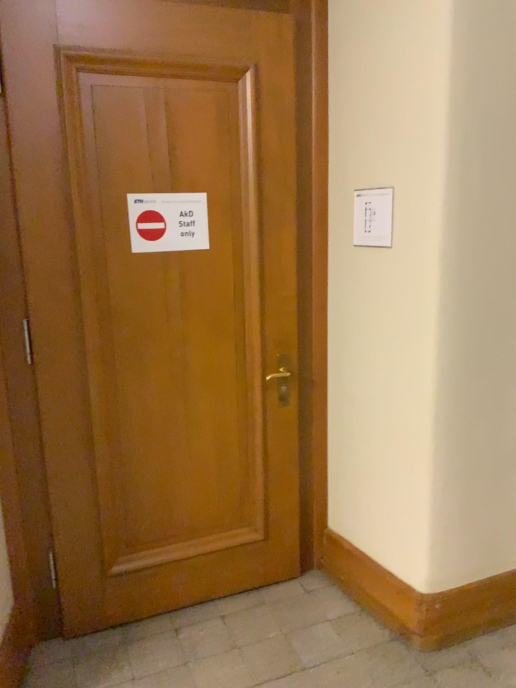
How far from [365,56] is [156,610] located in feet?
7.78

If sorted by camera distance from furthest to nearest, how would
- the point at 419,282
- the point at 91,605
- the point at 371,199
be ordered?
the point at 91,605 → the point at 371,199 → the point at 419,282

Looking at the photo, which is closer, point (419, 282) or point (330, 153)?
point (419, 282)

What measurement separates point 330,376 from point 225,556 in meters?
0.92

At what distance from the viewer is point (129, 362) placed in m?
2.18

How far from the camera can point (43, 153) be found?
1.94 metres

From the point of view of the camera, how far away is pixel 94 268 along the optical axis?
2.07 m

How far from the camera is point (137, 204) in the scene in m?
2.08

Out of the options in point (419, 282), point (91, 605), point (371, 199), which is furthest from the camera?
point (91, 605)

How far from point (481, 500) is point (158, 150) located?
180 cm

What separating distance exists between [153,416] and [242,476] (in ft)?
1.61

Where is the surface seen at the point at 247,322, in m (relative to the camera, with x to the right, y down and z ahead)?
(-0.04, -0.06, 2.32)

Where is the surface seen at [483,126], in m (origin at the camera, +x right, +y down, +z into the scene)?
(0.75, -0.70, 1.87)

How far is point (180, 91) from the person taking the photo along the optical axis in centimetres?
207

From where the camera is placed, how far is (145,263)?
2.13 m

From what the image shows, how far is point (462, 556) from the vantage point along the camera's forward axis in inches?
87.8

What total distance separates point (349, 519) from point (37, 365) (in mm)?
1480

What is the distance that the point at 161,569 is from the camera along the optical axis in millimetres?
2391

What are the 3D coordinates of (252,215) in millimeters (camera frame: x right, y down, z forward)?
(-17, -481, 2244)

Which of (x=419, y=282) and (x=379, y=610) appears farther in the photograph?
(x=379, y=610)

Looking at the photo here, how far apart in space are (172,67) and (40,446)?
1.48 meters

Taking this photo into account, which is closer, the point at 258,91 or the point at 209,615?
the point at 258,91

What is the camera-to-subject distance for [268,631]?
7.48 ft
